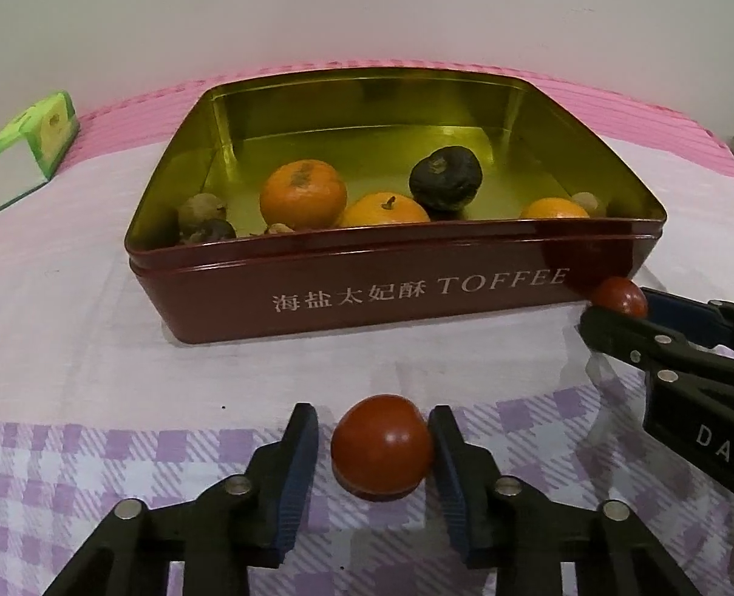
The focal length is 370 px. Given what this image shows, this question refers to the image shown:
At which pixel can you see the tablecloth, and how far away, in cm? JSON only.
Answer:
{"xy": [66, 332], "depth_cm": 14.5}

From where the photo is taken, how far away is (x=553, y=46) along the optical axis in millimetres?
357

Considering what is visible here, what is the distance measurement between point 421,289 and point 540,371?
60 millimetres

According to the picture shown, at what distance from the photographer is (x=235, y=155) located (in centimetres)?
23.9

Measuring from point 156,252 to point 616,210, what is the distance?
0.216 m

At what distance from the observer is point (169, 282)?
0.115 m

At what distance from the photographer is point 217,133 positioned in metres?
0.228

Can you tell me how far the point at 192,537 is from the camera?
57 mm

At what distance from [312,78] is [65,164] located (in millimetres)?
268

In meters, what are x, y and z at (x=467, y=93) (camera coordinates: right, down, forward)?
(0.073, -0.152, 0.241)

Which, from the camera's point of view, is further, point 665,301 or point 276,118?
point 276,118

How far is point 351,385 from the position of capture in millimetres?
134

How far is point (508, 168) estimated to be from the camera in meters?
0.233

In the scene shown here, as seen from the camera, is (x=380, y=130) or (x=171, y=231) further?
(x=380, y=130)

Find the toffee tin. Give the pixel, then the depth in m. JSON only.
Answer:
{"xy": [400, 295], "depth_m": 0.138}

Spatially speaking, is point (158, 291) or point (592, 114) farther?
point (592, 114)

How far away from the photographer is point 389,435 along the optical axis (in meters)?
0.097

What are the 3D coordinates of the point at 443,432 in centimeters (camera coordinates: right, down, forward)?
(2.2, 3.8, 10.0)

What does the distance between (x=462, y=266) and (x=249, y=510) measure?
0.336ft
